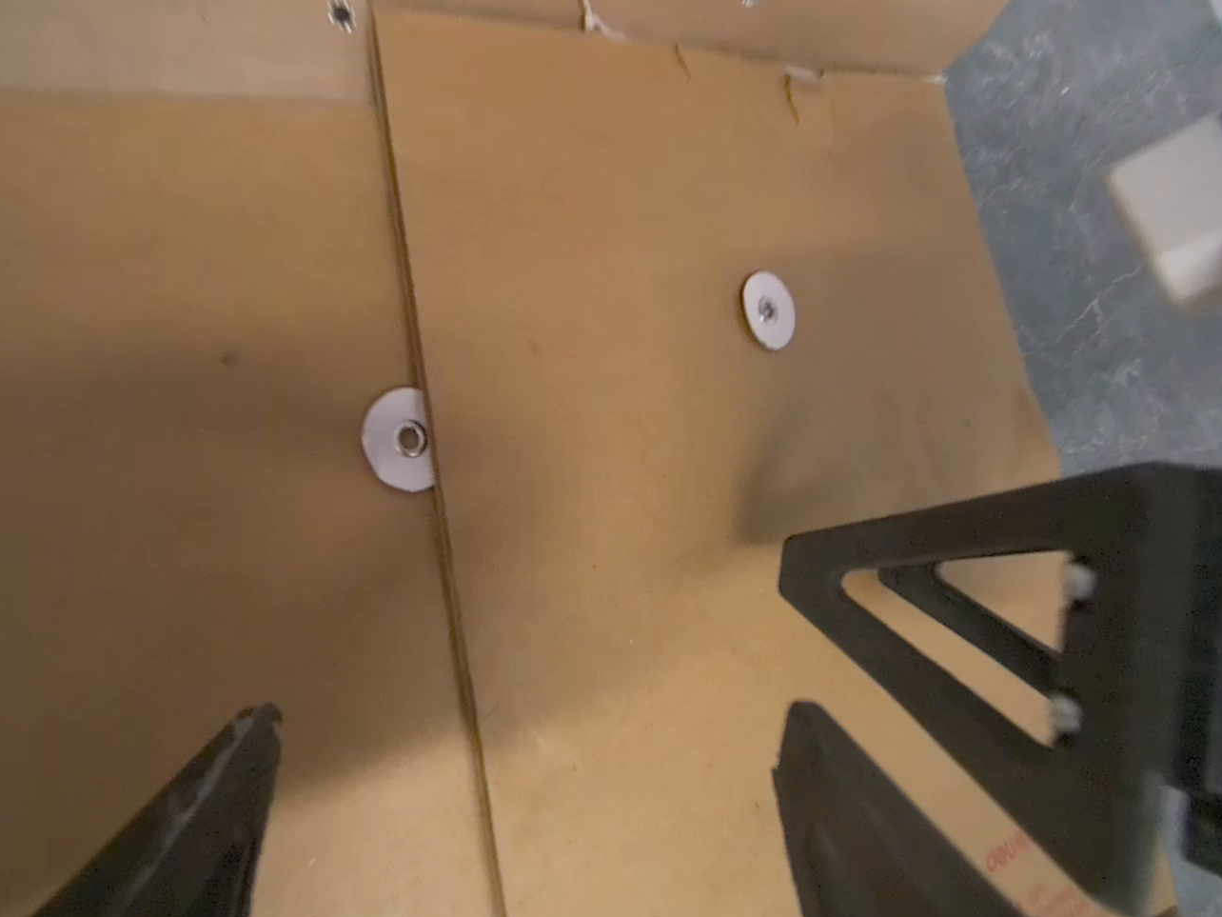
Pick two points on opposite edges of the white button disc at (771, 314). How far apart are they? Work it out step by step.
Actual size ≈ 2.5 cm
Opposite edges: (757, 271), (782, 348)
Size in pixels = √((782 − 757)² + (348 − 271)²) = 81 px
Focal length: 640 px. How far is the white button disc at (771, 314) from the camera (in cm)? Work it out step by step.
Distance from the camera = focal length × actual size ÷ size in pixels = 640 × 2.5 ÷ 81 = 19.8 cm
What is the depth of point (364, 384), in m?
0.16
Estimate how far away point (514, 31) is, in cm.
20.0
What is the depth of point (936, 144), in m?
0.27
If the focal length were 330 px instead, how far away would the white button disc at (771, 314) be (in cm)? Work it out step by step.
Distance from the camera = focal length × actual size ÷ size in pixels = 330 × 2.5 ÷ 81 = 10.2 cm
